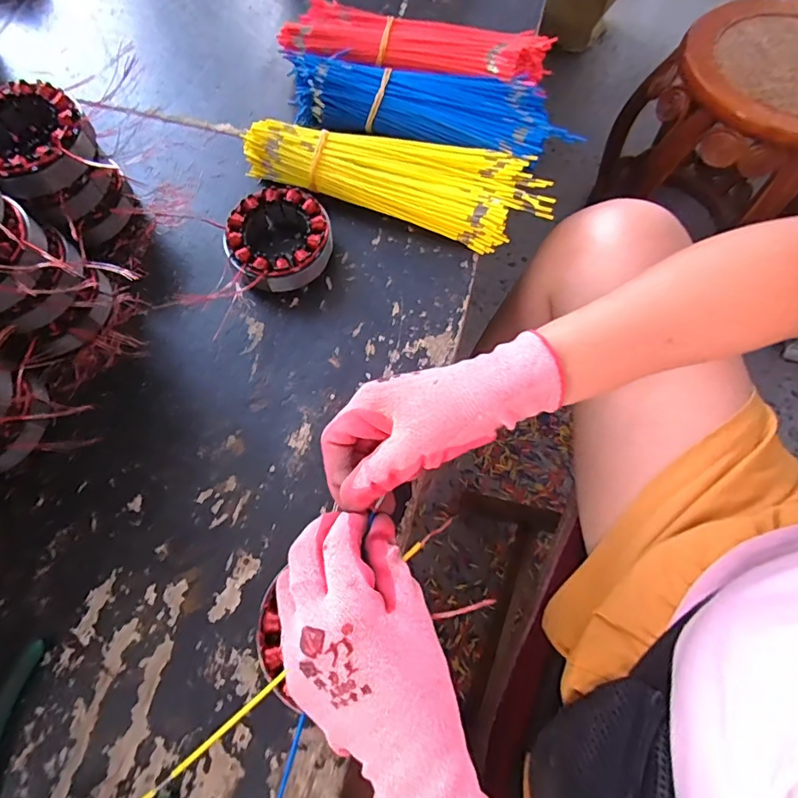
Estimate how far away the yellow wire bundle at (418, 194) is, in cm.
44.7
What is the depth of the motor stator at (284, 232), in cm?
42.9
